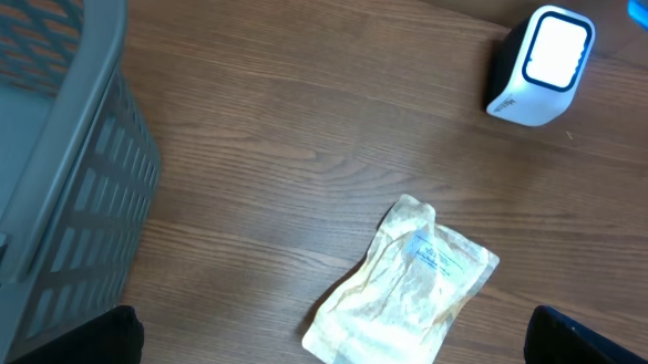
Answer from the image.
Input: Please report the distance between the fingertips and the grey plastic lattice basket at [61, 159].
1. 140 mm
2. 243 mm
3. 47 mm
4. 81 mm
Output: 1.
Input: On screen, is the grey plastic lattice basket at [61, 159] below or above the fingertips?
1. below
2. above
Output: 2.
